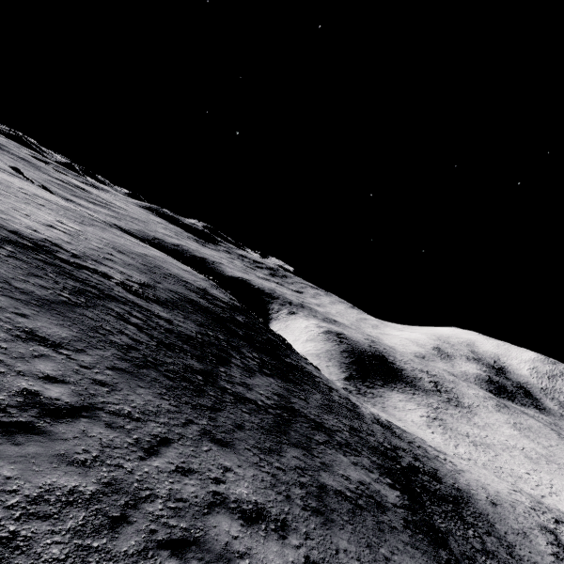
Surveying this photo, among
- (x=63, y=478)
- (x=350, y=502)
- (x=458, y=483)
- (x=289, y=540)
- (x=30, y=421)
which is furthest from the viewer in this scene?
(x=458, y=483)

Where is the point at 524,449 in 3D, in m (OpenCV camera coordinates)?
(54.59, 37.84, 66.78)

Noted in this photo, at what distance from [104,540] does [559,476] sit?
82.6m

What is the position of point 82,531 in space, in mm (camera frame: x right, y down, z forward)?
(-3434, 4303, 5144)

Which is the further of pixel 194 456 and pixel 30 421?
pixel 194 456

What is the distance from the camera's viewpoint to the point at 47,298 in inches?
449

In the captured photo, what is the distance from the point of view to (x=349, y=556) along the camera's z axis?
919 centimetres

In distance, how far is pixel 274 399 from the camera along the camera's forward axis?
17.1m

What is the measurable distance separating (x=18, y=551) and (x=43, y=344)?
5.95 metres

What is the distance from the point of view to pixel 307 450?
14134 mm

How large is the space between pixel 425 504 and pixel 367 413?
40.1 feet

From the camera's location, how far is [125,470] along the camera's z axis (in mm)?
6801

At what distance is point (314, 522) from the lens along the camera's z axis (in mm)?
9599

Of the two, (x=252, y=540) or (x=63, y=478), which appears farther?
(x=252, y=540)

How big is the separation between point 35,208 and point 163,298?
44.6 feet

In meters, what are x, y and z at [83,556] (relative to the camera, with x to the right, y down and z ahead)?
(-3.21, 4.45, 4.82)

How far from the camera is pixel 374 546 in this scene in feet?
34.9

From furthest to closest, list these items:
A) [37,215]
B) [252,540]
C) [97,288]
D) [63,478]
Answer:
[37,215]
[97,288]
[252,540]
[63,478]

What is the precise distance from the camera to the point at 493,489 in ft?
99.2

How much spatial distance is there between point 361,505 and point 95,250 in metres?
21.7

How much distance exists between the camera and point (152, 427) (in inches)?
343

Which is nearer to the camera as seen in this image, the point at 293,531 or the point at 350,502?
the point at 293,531

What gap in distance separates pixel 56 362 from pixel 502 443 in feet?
288
